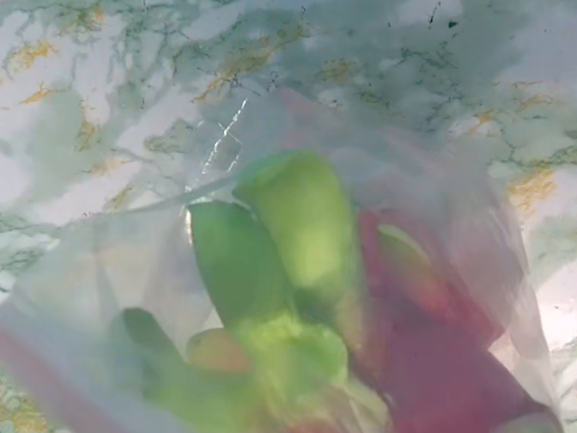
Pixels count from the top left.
Query: Give the 3D distance separating the spot at pixel (523, 67) and the spot at pixel (306, 95). No need to be exact. Don't use digits.
Result: Five inches.
Query: Could you estimate how far the spot at pixel (488, 33) is from the camera? No need to be exact. Don't use digits.
Result: Thirteen inches.
Query: From this vantage point, how far off is the spot at pixel (516, 266)? No need to be exact. Don't use digits.
Result: Fourteen inches.
Query: What's the depth of the spot at pixel (421, 70) in this frame? No need to be exact. Don't use digits.
Result: Thirteen inches.
Query: How far off is the spot at pixel (306, 95) from whoever took this picture? No need to be exact. Don't use digits.
Result: Thirteen inches.
Query: Please give distance of the spot at pixel (516, 266) from the spot at pixel (346, 15). No need to be exact. Don't use digits.
Result: Seven inches.
Query: How far do you reckon the spot at pixel (488, 33) is from the spot at pixel (384, 117)? No need to be exact. Don't use digits.
Result: Three inches.
